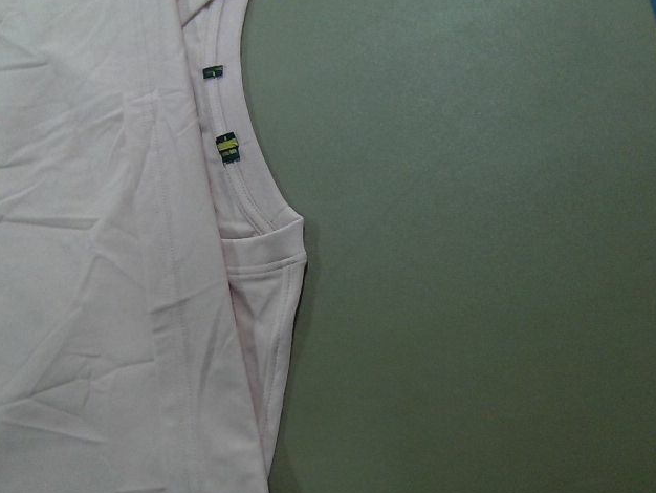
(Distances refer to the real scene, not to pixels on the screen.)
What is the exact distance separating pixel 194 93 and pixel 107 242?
0.104m

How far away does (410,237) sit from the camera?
10.09 inches

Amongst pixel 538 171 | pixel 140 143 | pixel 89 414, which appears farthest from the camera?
pixel 140 143

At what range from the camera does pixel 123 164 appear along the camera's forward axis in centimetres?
29.8

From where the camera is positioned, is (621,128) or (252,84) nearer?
(621,128)

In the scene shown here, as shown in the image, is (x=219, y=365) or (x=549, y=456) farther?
(x=219, y=365)

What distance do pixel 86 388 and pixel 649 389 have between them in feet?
0.962

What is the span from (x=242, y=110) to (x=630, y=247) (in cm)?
22.0

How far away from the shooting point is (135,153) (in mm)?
296

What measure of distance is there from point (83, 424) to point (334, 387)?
147mm

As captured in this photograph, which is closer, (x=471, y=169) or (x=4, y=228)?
(x=471, y=169)

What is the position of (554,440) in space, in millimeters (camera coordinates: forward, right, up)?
(228, 107, -91)

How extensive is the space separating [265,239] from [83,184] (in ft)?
0.415

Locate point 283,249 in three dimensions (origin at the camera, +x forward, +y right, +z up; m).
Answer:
(0.267, -0.025, -0.001)

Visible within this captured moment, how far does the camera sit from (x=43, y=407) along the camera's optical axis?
0.929ft

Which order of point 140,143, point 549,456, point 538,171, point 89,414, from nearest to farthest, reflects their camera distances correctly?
1. point 549,456
2. point 538,171
3. point 89,414
4. point 140,143

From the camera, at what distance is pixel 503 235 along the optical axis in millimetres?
246

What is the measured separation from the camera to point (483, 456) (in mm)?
233

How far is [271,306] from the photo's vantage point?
0.867ft

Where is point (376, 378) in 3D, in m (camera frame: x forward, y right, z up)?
(0.249, 0.025, -0.068)

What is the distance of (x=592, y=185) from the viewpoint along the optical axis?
24.1 cm

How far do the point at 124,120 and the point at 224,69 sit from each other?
7.1cm

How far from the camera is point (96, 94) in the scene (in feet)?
1.020
